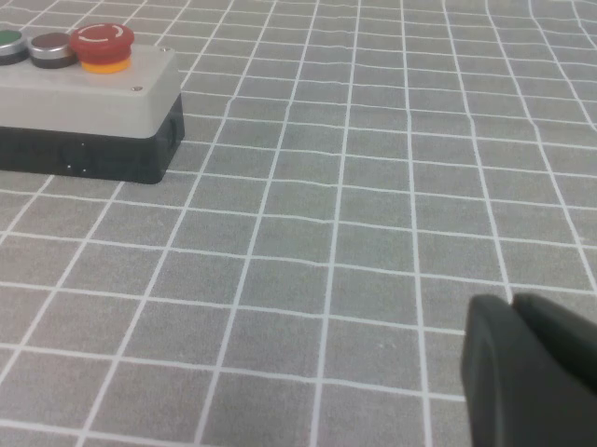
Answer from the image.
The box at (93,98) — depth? 32.7 centimeters.
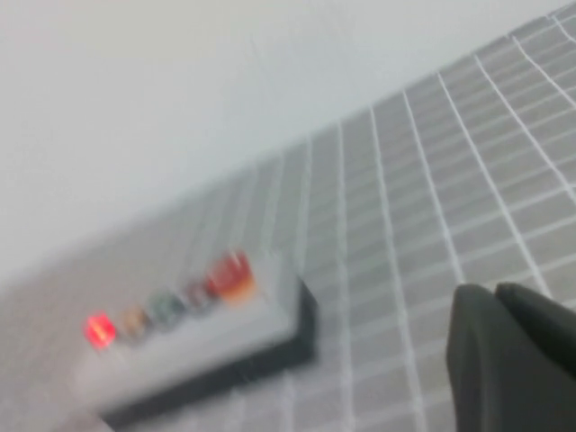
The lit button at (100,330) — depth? 45.1 centimeters.
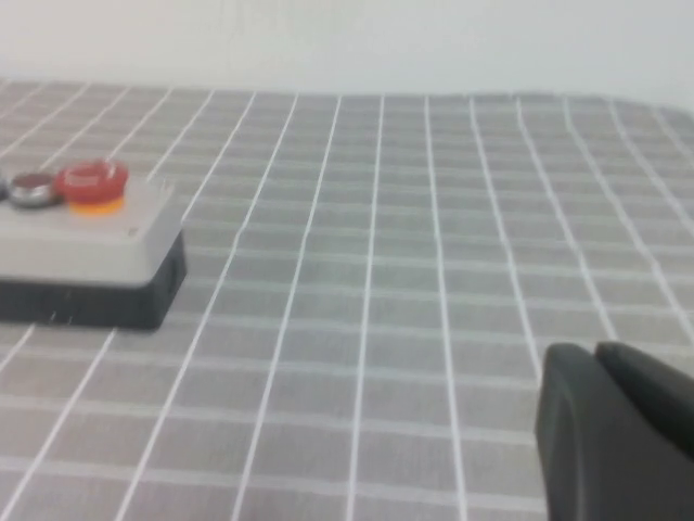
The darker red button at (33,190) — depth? 34.7 centimeters.
